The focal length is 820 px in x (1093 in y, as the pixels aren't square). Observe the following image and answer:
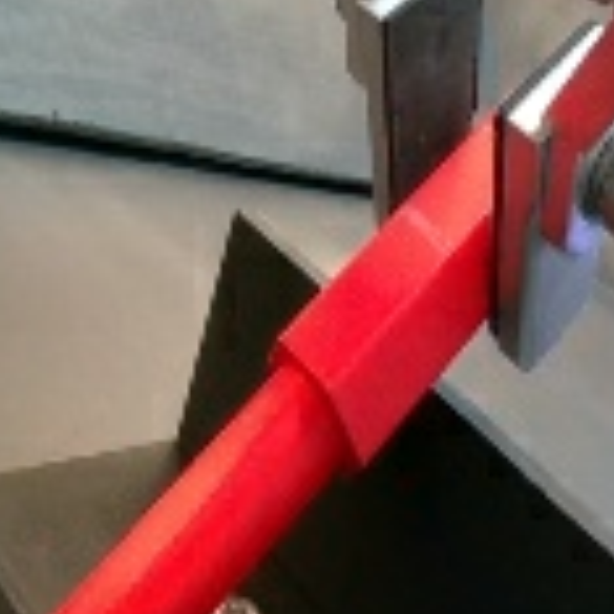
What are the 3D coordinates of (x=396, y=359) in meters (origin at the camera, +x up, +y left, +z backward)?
(-0.006, -0.014, -0.129)

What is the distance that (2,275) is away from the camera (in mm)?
229

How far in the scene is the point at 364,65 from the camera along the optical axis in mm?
140

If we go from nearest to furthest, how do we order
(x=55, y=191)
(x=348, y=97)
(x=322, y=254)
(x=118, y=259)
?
(x=118, y=259) → (x=55, y=191) → (x=322, y=254) → (x=348, y=97)

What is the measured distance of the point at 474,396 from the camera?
11.73 inches

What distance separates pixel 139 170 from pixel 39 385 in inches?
5.87

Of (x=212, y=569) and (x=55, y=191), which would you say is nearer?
(x=212, y=569)

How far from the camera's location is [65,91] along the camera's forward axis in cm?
31.8

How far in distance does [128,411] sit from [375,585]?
0.256 ft

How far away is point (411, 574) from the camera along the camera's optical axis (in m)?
0.144

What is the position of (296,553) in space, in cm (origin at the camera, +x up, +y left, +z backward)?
(-3.7, 0.2, -16.2)

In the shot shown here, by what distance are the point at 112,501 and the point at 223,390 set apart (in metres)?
0.028

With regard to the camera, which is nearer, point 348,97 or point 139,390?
point 139,390

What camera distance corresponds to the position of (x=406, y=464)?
0.145 m

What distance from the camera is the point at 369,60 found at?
0.137m

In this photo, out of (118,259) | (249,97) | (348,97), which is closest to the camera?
(118,259)

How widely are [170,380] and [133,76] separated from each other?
15.1cm

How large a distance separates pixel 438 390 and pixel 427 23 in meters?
0.046

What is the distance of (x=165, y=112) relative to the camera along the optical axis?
352 mm

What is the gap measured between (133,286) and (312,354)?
0.139 meters

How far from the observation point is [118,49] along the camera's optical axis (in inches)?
13.45

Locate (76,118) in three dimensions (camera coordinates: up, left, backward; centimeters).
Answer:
(5.0, 8.2, -31.9)

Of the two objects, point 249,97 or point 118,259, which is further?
point 249,97
